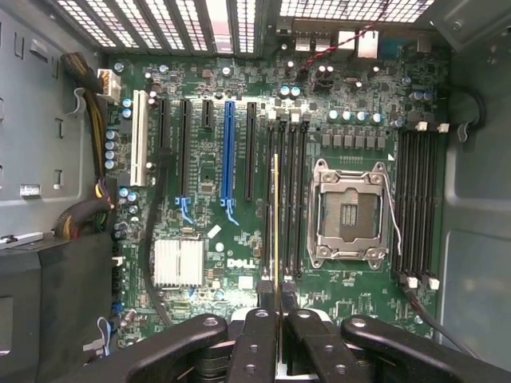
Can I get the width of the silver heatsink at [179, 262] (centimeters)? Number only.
4.6
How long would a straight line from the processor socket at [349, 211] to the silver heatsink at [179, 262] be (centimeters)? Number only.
16.6
